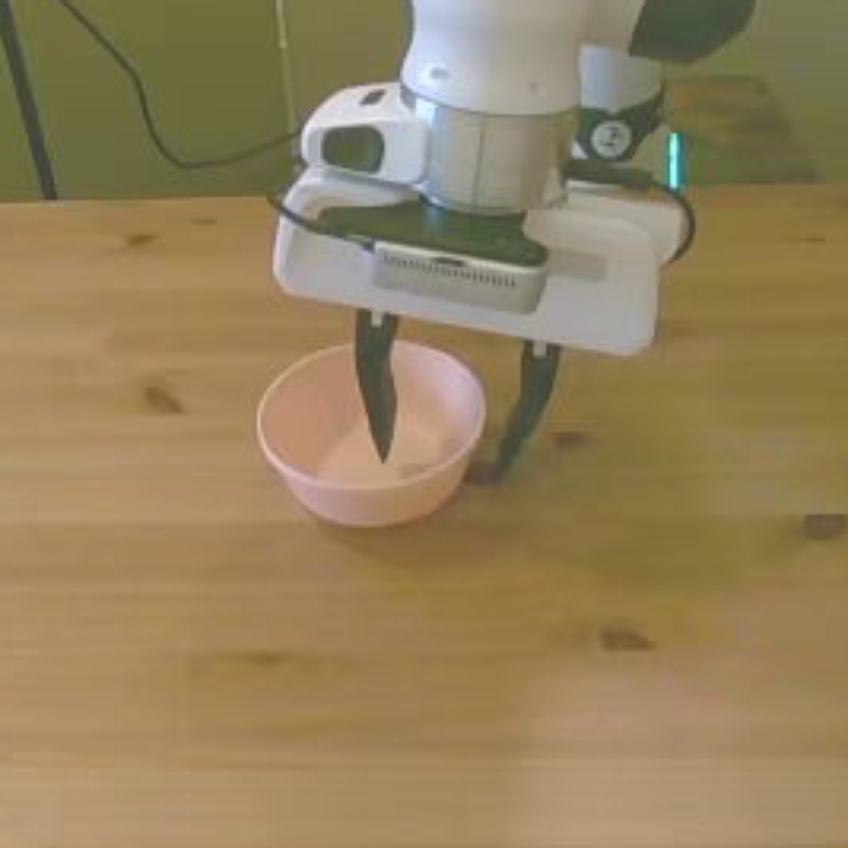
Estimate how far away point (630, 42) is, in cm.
64.3
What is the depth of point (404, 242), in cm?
63.4
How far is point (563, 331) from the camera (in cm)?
63.4
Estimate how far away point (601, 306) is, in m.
0.624
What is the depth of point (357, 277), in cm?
64.7
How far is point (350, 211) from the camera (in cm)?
63.5
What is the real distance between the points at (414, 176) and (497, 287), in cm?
7.7
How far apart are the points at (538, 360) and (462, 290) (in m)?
0.056
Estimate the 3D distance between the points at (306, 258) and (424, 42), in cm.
13.4
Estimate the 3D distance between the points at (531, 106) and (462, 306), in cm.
11.9
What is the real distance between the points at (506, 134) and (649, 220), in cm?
8.9
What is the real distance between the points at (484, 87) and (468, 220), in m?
0.071
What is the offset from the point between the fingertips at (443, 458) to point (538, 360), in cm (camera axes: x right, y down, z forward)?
4.8, -5.8, -5.1
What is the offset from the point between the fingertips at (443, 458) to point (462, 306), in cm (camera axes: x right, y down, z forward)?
0.8, -8.6, -6.3
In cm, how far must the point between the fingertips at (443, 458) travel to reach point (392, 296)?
11.1
